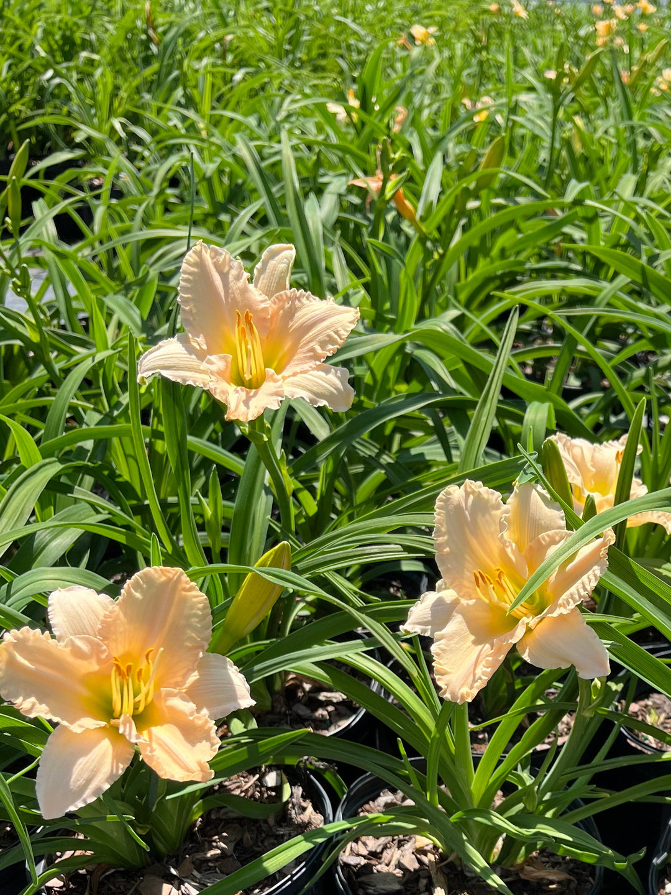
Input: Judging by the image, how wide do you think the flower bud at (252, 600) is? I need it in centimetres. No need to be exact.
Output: About 2 cm, judging by the image.
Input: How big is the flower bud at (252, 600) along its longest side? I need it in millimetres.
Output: I'd say 69 mm.
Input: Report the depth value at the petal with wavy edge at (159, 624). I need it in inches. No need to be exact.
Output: Estimated at 25 in.
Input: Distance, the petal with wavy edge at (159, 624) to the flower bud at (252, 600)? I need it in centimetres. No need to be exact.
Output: Roughly 6 cm in a straight line.
